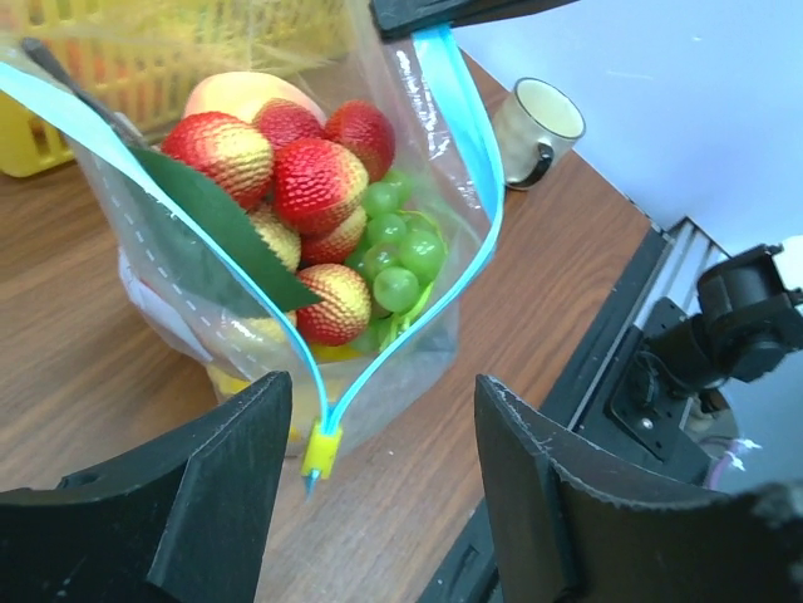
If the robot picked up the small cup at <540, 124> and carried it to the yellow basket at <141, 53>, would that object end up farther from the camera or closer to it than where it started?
Closer.
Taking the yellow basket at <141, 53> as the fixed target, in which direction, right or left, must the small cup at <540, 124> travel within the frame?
Left.
